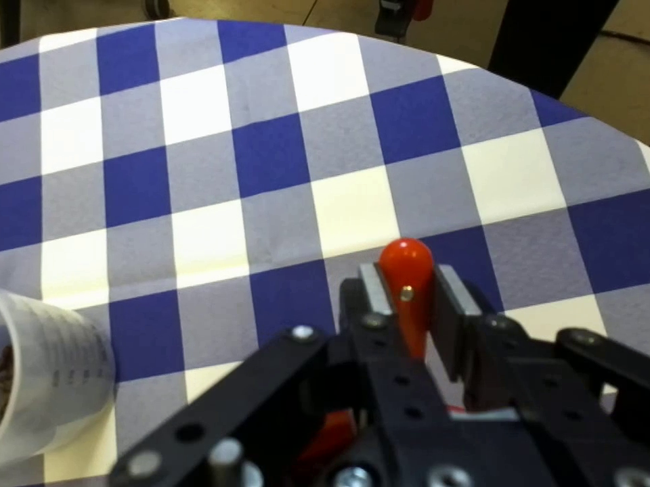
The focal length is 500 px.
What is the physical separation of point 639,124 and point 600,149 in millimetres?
932

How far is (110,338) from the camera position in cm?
27.1

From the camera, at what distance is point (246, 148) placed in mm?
284

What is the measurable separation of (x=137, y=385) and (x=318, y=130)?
0.171 m

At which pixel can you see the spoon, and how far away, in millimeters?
(407, 261), 166 millimeters

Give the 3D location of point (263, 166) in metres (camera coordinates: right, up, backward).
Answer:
(-0.035, 0.044, -0.280)

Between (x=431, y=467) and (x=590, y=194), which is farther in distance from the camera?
(x=590, y=194)

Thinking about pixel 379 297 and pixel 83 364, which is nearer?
pixel 379 297

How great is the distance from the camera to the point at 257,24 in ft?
0.994

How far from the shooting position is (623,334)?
23.2 centimetres

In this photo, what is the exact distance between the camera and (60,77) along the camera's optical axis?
318mm

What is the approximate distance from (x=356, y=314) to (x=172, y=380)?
15.8 cm

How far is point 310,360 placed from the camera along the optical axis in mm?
111

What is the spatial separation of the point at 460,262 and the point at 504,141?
2.69 inches

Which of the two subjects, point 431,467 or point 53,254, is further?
point 53,254

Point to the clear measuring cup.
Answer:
(66, 358)

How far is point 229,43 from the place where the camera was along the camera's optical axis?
303mm

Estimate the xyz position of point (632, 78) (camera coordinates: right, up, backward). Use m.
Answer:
(0.631, 0.340, -1.040)

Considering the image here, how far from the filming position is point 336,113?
281 mm
